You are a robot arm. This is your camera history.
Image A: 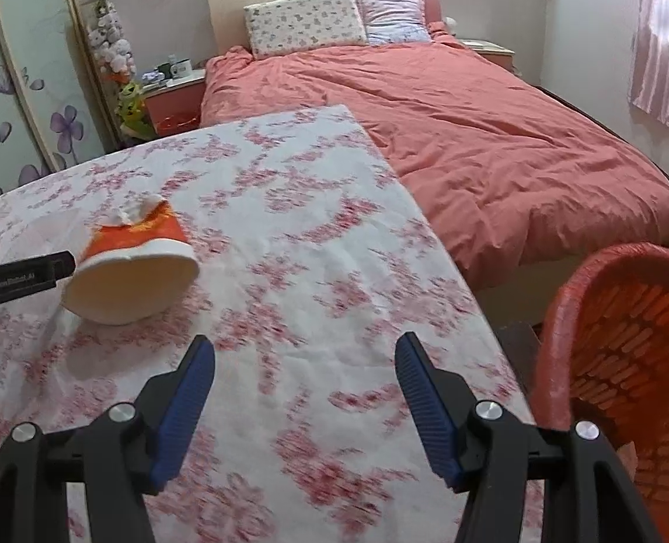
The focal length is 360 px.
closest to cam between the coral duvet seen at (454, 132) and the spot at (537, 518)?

the spot at (537, 518)

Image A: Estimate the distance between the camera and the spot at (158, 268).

7.0 inches

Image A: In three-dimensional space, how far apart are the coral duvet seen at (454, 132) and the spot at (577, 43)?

90.3 inches

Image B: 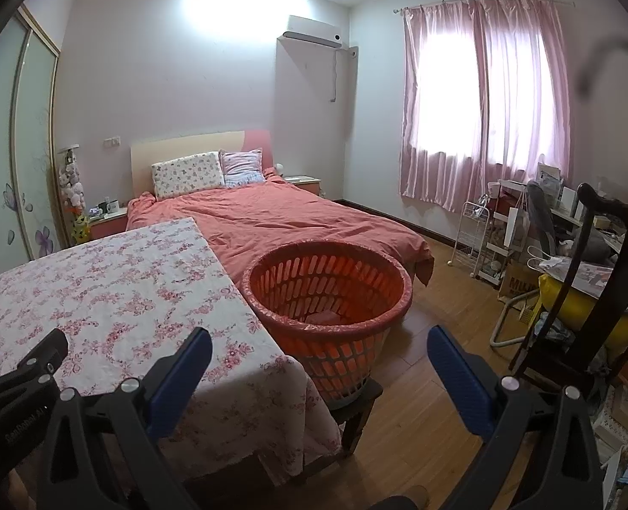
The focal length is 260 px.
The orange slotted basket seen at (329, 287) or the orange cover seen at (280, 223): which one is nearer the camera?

the orange slotted basket

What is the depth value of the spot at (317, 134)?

119.6 inches

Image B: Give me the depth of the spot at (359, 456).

28.2 inches

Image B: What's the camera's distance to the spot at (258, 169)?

98.9 inches

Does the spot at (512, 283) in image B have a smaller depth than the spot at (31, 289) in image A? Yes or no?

no

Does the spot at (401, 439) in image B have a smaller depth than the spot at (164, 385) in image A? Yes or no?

no

